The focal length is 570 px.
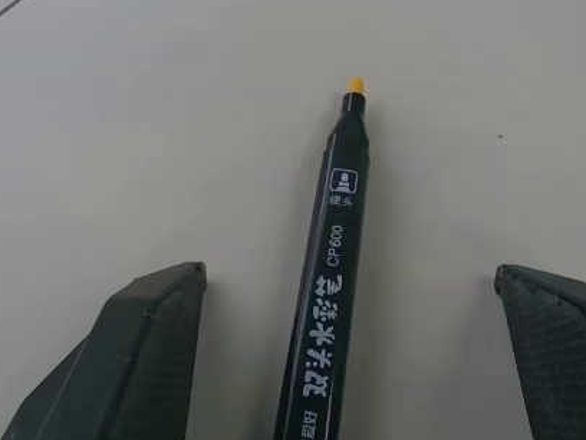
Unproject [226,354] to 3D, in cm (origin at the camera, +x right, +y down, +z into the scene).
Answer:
(-1.1, 2.3, 9.6)

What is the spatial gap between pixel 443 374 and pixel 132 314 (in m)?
0.052

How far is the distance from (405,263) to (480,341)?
0.064ft

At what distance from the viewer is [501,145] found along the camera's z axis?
0.121m

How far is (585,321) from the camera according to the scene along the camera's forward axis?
0.231 feet

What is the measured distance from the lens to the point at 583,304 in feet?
0.239

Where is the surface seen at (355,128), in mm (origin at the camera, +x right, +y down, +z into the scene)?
(13, -18, 116)

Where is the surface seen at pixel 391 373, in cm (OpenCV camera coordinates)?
(1.7, 2.6, 9.6)

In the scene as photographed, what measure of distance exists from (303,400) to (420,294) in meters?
0.031

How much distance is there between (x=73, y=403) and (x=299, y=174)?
0.223 feet

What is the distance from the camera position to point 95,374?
6.5 centimetres

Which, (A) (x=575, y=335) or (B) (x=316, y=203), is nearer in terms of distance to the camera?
(A) (x=575, y=335)

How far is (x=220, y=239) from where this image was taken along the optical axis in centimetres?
10.8

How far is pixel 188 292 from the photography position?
9.6 centimetres

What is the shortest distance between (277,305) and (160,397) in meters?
0.029

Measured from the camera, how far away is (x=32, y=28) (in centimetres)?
14.0

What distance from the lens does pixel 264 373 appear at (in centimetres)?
9.5

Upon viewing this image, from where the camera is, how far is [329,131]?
0.123 meters

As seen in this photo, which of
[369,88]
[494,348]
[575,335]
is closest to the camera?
[575,335]

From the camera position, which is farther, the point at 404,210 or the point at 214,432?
the point at 404,210

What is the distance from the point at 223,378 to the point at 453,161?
65mm

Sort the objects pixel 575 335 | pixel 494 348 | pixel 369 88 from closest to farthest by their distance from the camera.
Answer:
pixel 575 335
pixel 494 348
pixel 369 88

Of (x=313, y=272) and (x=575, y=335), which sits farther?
(x=313, y=272)
